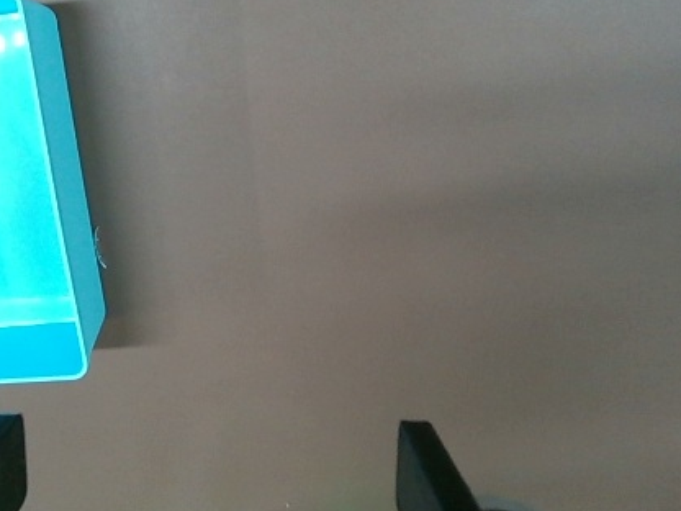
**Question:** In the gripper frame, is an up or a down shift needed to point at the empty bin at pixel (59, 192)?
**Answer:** Up.

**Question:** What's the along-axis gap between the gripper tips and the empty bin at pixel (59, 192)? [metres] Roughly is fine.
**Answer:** Approx. 0.37 m.

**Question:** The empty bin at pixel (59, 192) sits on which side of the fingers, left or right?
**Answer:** Left.

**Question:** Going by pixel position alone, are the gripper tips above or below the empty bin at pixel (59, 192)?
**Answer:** Below.

